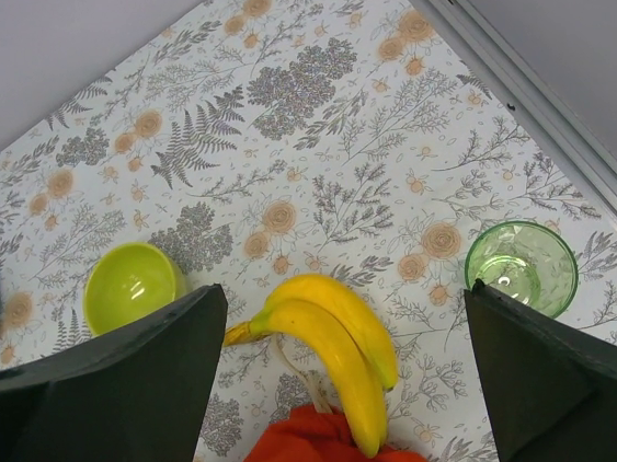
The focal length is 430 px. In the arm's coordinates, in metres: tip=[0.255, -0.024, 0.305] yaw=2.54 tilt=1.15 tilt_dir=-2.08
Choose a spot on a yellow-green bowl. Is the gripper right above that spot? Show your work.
Yellow-green bowl: at (132, 287)
Spot straight below the gripper: (413, 336)
Offset right in the image: about -0.309 m
Offset up in the image: about 0.057 m
Image right, in the arm's axes = (cos(yaw), sin(yaw)) = (cos(2.54), sin(2.54)) = (-0.824, 0.566)
Image up, in the arm's axes = (-sin(yaw), cos(yaw)) = (-0.566, -0.824)
Move = offset right * image right + offset up * image up = -0.309 * (-0.824, 0.566) + 0.057 * (-0.566, -0.824) = (0.222, -0.222) m
New position = tip + move = (0.255, -0.024) + (0.222, -0.222) = (0.477, -0.246) m
Distance to move = sqrt(0.222^2 + (-0.222)^2) = 0.314 m
Lined up (within 0.02 m)? 0.314 >= 0.02, so no
